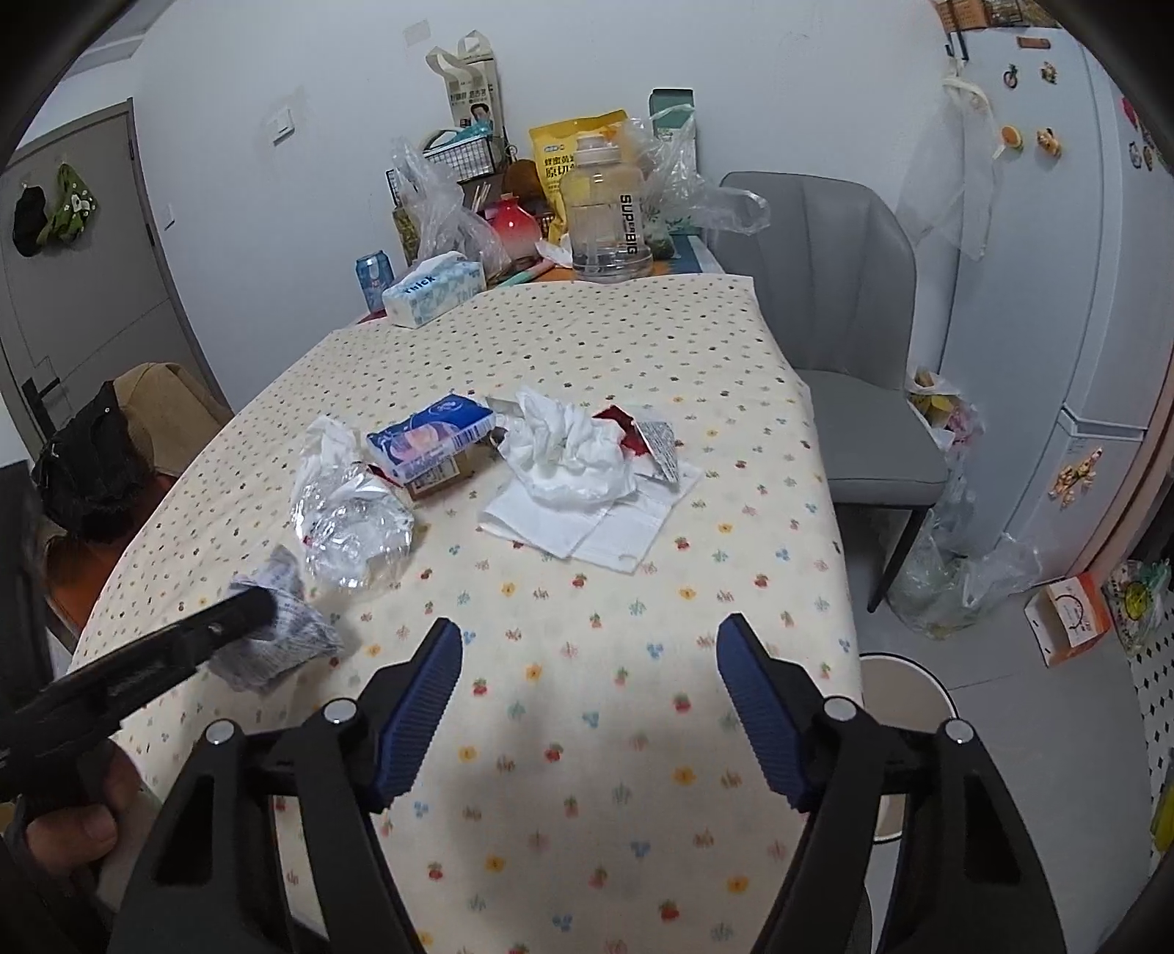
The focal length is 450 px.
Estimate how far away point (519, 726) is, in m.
0.172
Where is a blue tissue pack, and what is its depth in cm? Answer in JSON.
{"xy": [422, 442], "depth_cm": 25.4}
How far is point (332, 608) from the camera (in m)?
0.230
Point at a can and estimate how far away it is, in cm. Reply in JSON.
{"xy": [373, 269], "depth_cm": 66.7}
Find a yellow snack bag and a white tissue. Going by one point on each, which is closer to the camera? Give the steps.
Yellow snack bag: at (552, 140), depth ~ 64.7 cm
White tissue: at (564, 455), depth ~ 25.3 cm
Depths: 25.3 < 64.7
Closer to the camera: white tissue
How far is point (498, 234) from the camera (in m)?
0.710
